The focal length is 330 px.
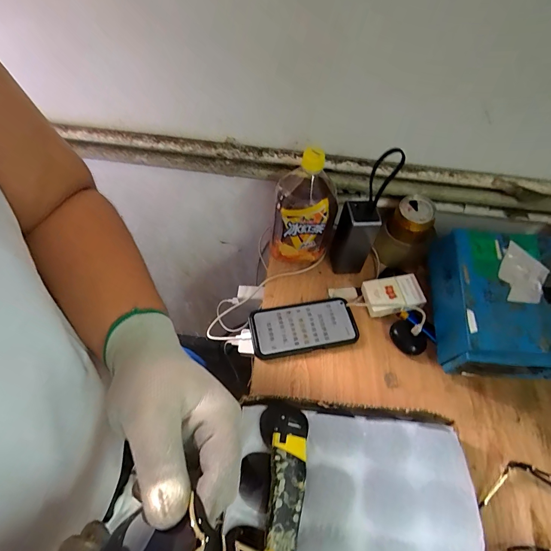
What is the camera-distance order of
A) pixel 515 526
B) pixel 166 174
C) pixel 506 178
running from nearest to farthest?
pixel 515 526
pixel 506 178
pixel 166 174

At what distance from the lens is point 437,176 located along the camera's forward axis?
53.5 centimetres

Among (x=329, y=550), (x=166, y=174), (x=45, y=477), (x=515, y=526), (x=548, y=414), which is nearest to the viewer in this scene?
(x=45, y=477)

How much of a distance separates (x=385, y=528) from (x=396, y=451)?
0.253 ft

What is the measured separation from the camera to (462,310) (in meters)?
0.45

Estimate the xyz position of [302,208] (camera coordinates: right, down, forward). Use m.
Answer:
(0.040, -0.096, 0.486)

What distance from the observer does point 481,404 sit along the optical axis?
47.6 centimetres

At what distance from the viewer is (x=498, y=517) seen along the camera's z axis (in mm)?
396

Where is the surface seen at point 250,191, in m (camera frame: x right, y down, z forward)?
(-0.049, -0.164, 0.667)

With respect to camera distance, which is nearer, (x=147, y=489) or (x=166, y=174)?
(x=147, y=489)

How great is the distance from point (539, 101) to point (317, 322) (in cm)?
42.0

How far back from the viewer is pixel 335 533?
0.33 m

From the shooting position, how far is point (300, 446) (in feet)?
1.19

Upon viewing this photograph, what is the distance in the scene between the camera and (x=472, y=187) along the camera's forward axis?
54.7 cm

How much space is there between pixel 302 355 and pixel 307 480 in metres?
0.18

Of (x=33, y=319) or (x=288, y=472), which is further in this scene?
(x=288, y=472)

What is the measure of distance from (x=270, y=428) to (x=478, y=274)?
1.147 feet

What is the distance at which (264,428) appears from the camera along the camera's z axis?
38.0 centimetres

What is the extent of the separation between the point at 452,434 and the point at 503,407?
0.467 feet

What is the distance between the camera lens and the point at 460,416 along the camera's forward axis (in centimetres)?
46.7

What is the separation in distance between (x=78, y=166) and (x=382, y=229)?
0.47 m

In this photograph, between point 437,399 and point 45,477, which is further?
point 437,399

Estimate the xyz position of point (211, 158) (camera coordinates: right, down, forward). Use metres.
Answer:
(-0.103, -0.189, 0.554)
